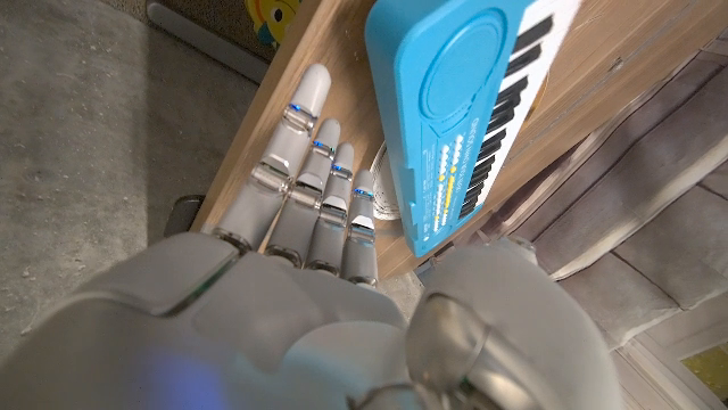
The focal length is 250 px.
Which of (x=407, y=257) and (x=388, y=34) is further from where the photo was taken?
(x=407, y=257)

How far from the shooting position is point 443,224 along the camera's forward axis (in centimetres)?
39.1

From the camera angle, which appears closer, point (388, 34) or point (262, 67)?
point (388, 34)

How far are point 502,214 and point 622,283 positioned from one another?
0.967 ft

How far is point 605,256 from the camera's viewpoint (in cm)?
62.6

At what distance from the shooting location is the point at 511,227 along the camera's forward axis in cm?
73.9

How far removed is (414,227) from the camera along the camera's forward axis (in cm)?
32.5

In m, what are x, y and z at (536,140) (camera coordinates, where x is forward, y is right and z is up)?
(0.488, 0.330, 0.129)

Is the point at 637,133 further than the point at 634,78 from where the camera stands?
Yes

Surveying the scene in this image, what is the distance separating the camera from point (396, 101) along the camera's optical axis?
15.7cm

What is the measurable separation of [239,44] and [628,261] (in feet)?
4.002

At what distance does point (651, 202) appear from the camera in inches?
22.00

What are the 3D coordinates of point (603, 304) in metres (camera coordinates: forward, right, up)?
(0.622, 0.585, -0.208)

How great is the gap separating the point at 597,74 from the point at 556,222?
0.393 metres

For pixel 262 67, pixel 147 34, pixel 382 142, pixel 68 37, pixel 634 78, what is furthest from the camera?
pixel 262 67

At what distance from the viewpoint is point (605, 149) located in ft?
2.041

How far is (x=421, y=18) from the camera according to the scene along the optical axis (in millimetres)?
123

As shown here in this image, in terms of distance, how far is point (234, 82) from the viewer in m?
0.769

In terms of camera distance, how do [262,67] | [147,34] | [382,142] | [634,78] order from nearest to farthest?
[382,142] → [634,78] → [147,34] → [262,67]

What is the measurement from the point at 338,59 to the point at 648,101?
2.566ft

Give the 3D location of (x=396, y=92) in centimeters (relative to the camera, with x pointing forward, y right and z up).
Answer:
(15.0, 1.8, 6.6)

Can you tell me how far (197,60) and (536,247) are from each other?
1.065m

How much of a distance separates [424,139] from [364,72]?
70 mm
